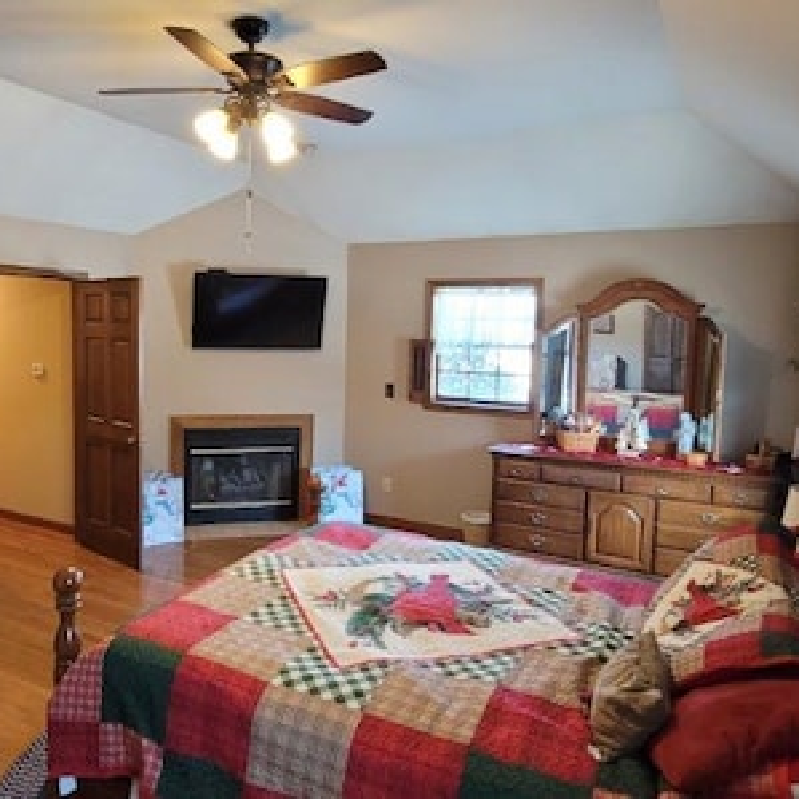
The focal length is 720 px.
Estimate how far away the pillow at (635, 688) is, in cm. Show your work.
Edge pixels: (634, 637), (633, 752)
True size ≈ 24.0 cm
Size in pixels = √((634 − 633)² + (752 − 637)²) = 115 px
Distance = focal length × true size ÷ size in pixels = 720 × 24.0 ÷ 115 = 150.3 cm
